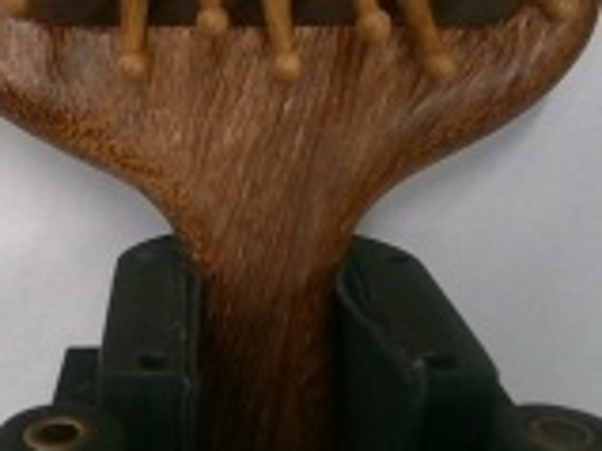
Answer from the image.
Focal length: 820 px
In this image, the depth of pixel (39, 327) is roughly 11 cm.
In this image, the depth of pixel (176, 92) is roughly 8 cm.
In this image, the depth of pixel (346, 214) is roughly 9 cm.
In this image, the depth of pixel (17, 342) is roughly 11 cm.
In this image, the depth of pixel (179, 1) is roughly 8 cm.
In this image, the depth of pixel (388, 96) is roughly 9 cm.
Pixel (88, 377) sits 8 cm from the camera.
The actual distance between pixel (176, 92) and pixel (39, 327) is close to 4 cm.
